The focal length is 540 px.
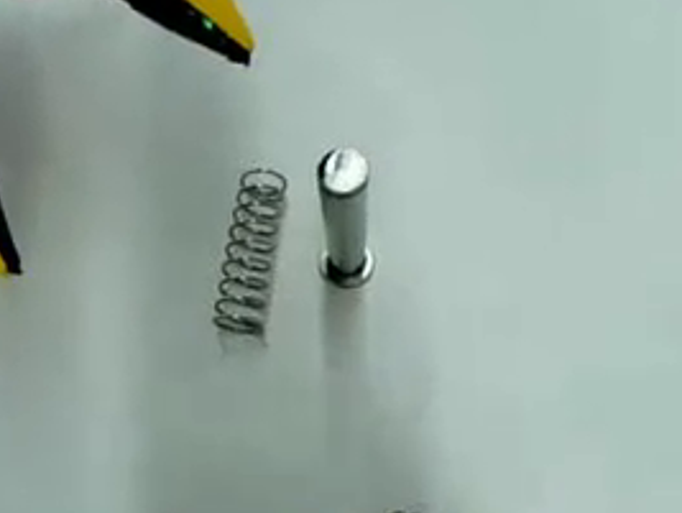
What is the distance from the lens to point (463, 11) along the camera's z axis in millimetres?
218

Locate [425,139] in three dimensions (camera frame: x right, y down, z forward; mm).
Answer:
(30, -43, 191)

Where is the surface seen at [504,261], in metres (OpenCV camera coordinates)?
(0.053, 0.001, 0.171)

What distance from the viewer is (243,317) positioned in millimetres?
163

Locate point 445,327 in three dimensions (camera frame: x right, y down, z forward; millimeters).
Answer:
(32, 22, 164)

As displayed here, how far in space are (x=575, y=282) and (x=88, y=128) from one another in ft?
0.635

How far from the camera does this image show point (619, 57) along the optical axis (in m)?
0.208

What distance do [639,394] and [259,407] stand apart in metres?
0.122

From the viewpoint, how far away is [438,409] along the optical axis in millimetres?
154

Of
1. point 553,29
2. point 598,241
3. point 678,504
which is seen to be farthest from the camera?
point 553,29

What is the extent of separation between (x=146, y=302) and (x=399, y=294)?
0.271ft

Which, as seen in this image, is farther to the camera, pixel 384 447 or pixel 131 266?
pixel 131 266

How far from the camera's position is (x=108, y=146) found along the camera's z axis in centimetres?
19.4

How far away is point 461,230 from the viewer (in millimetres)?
176

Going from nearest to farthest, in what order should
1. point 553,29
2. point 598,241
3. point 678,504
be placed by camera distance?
1. point 678,504
2. point 598,241
3. point 553,29

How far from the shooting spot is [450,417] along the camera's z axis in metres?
0.153

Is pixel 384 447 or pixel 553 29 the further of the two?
pixel 553 29

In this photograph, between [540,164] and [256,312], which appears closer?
[256,312]

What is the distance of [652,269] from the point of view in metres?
0.169

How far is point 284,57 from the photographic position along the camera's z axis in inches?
8.18

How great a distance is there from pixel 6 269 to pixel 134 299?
0.191 ft

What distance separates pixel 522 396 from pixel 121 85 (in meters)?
0.195

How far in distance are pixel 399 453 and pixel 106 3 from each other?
240 mm
